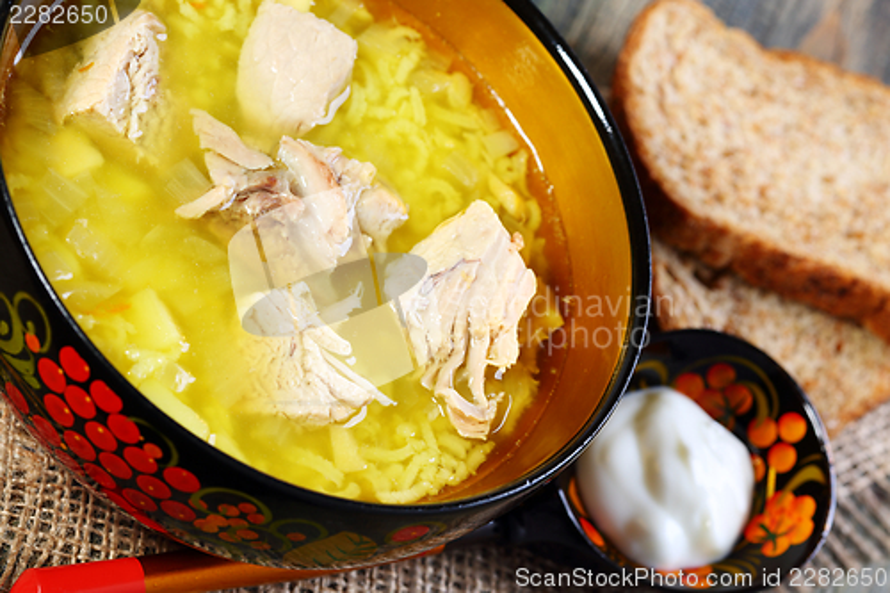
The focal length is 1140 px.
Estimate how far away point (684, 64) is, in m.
0.33
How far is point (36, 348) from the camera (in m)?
0.18
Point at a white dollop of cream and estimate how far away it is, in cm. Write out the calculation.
Pixel: (666, 481)
Edges: (616, 408), (721, 558)
Size in pixels = √((721 - 616)² + (558 - 408)²) = 183 px
Physical size ≈ 4.2 cm
Depth = focal length × physical size / size in pixels = 1140 × 4.2 / 183 = 26.2 cm
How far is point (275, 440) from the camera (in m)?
0.20
